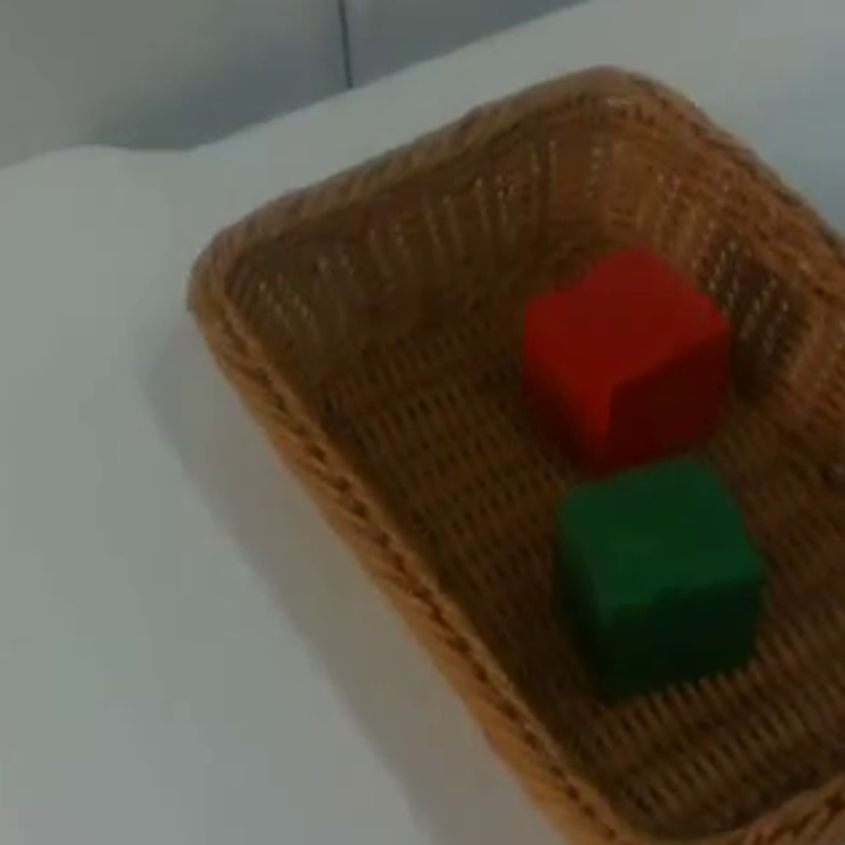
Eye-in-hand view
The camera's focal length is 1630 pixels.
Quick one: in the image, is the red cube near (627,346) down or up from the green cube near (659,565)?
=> Up.
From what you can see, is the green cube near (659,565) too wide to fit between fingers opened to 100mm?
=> No.
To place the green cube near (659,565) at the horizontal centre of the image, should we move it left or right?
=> Left.
